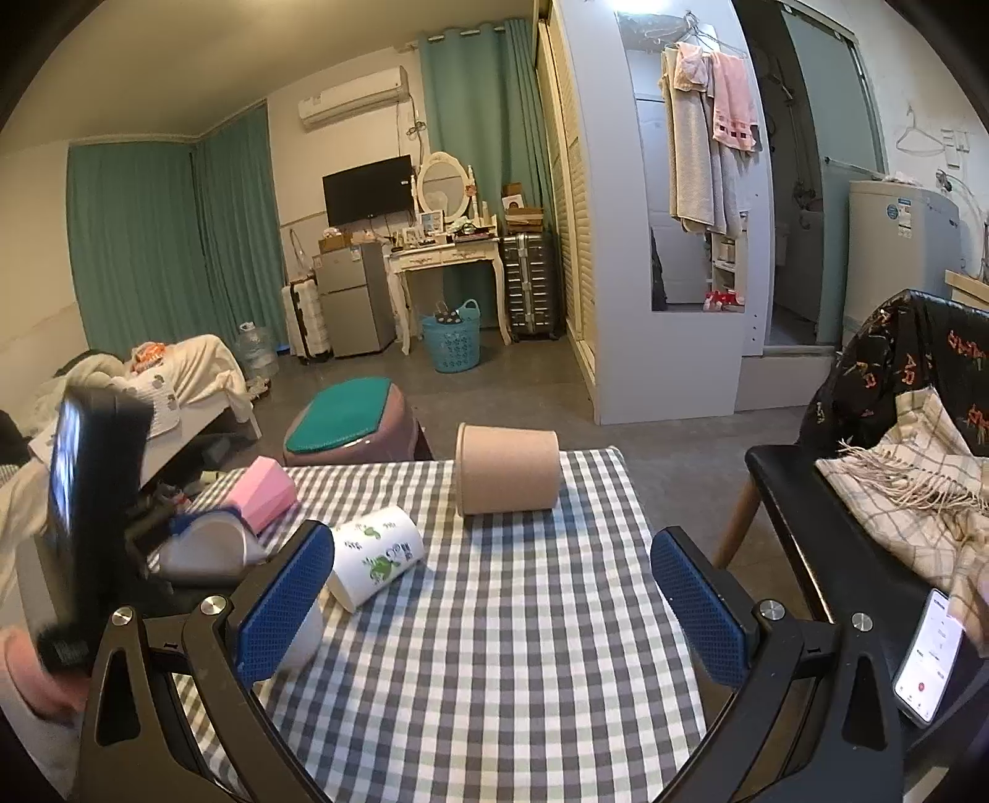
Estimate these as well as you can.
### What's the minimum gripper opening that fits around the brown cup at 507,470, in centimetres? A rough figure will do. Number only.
9

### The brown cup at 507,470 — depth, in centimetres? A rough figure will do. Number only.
32

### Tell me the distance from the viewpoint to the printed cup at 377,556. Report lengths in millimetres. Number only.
266

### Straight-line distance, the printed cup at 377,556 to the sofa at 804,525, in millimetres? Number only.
465

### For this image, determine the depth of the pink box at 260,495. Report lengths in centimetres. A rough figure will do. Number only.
35

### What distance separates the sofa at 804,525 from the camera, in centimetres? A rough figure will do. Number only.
33

